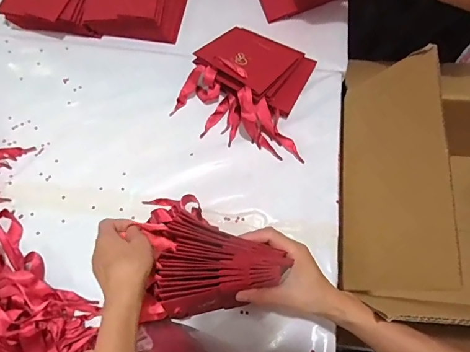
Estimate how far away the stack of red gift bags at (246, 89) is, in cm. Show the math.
Opposite edges: (170, 113), (304, 161)
True size ≈ 25.4 cm
Size in pixels = √((304 − 170)² + (161 − 113)²) = 142 px
Focal length ≈ 370 px
Distance = focal length × true size / size in pixels = 370 × 25.4 / 142 = 66.2 cm
